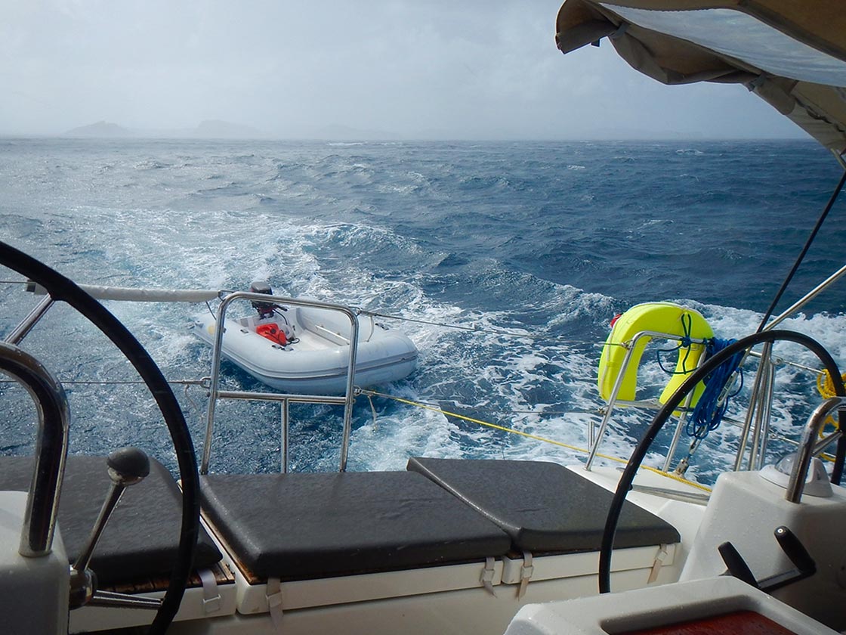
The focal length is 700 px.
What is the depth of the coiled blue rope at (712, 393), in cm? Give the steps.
Endpoints: (728, 339), (699, 439)
True size ~ 39.9 cm
Size in the image = sqrt((728 - 699)**2 + (439 - 339)**2) = 104 px
Distance from the camera = focal length * true size / size in the image = 700 * 39.9 / 104 = 268.6 cm
